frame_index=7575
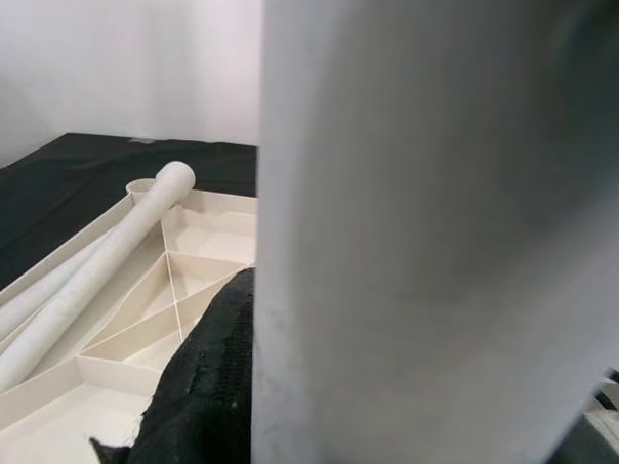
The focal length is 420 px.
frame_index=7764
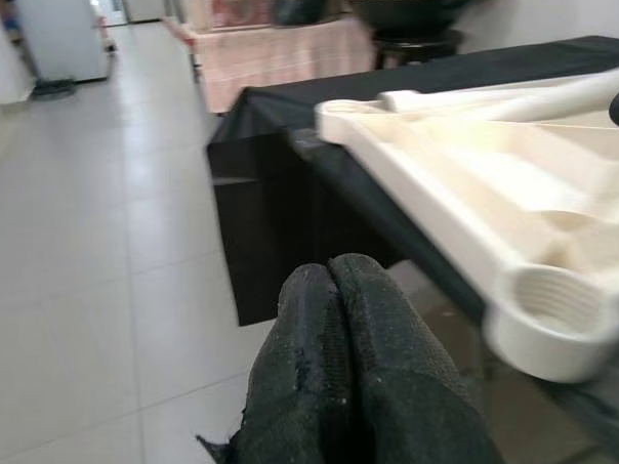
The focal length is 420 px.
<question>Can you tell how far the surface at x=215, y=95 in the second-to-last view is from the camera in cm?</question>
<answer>81.7</answer>
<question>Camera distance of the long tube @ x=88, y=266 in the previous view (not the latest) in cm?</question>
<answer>41.5</answer>
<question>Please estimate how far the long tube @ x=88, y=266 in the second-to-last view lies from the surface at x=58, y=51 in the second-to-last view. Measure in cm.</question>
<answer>64.7</answer>
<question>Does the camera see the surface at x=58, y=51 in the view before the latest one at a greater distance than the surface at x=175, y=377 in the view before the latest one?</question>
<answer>Yes</answer>
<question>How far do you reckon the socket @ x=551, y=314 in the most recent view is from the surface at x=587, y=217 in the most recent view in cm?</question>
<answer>10.7</answer>
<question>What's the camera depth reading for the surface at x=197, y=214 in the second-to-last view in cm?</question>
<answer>57.4</answer>
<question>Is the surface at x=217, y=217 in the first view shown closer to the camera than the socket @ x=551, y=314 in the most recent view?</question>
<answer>No</answer>
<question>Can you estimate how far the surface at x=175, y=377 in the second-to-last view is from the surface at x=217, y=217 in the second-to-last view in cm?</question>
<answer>52.0</answer>
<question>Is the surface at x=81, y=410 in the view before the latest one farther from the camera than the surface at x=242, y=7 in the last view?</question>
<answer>No</answer>
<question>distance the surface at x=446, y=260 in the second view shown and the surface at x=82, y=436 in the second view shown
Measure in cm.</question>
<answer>92.1</answer>
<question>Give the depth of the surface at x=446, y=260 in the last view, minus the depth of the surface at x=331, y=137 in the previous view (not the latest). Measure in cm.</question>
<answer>26.6</answer>
